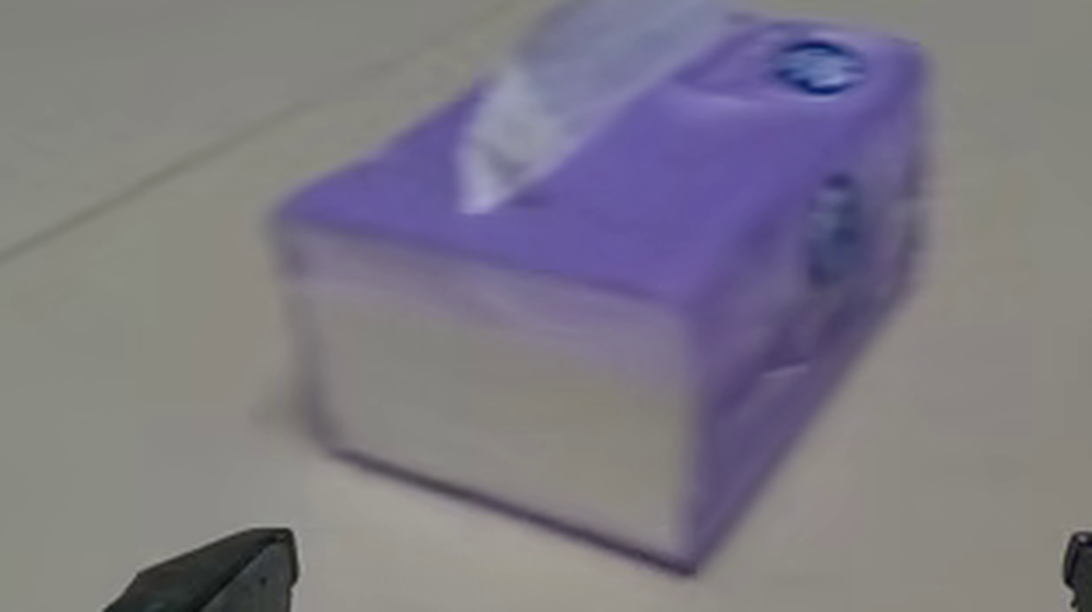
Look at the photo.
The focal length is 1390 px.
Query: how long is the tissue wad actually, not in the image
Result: 154mm
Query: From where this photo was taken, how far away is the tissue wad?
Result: 257mm
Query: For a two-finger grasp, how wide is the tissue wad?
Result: 89mm
